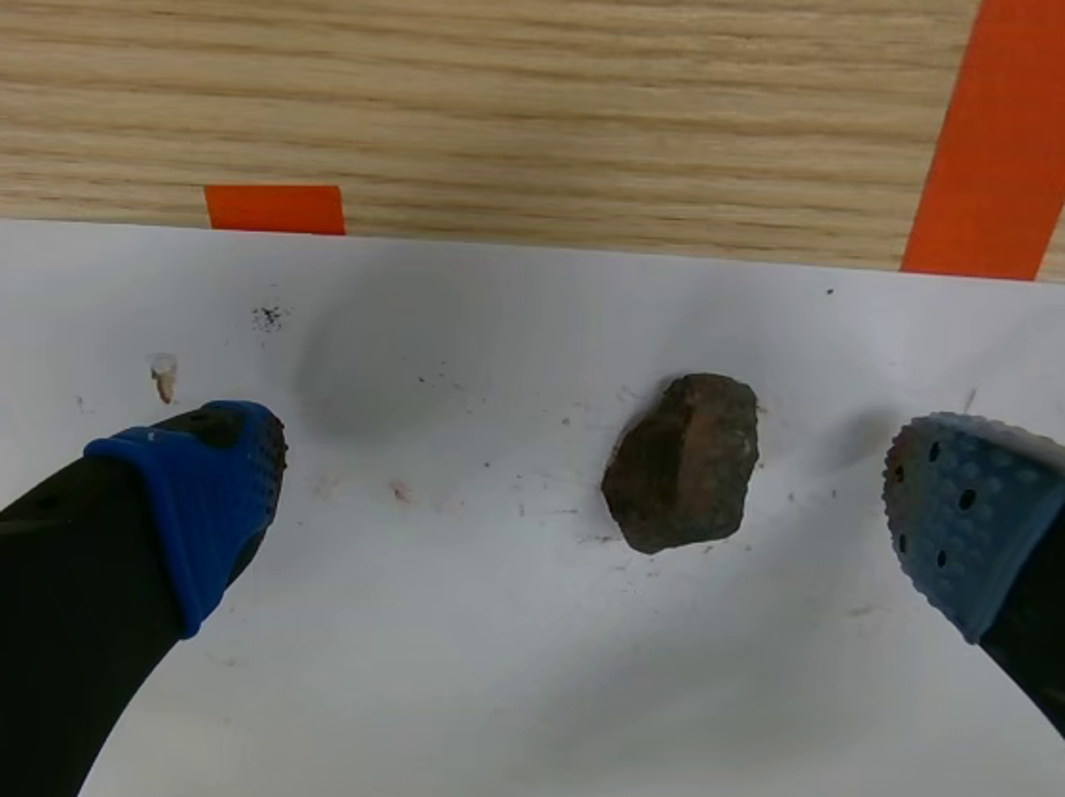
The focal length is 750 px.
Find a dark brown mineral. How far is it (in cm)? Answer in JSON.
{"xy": [676, 475], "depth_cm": 10.6}
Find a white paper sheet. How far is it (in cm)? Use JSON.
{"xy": [448, 678], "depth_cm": 14.9}
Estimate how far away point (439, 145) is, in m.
0.104
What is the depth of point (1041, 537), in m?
0.081
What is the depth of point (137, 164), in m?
0.106
